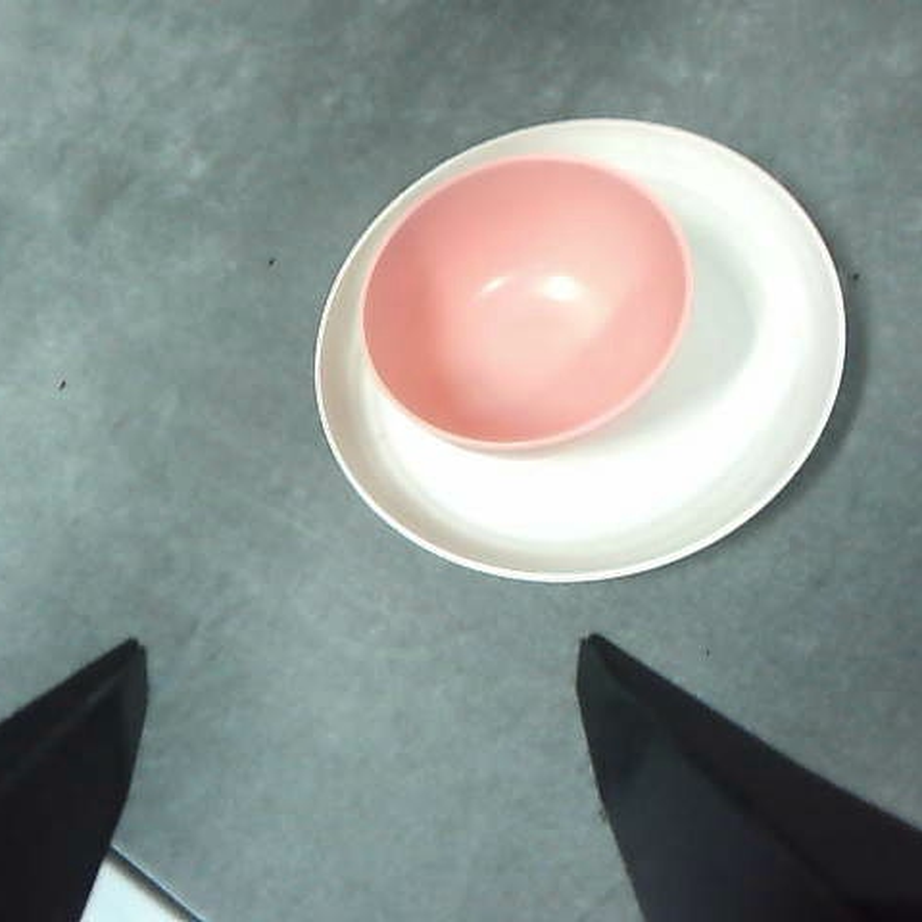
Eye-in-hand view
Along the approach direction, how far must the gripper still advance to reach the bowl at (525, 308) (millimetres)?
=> 274 millimetres
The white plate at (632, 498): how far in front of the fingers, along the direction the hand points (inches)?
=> 8 inches
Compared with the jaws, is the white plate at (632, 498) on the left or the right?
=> Right
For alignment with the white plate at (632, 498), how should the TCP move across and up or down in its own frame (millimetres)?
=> Right by 104 millimetres / down by 62 millimetres
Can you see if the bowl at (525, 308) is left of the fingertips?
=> No
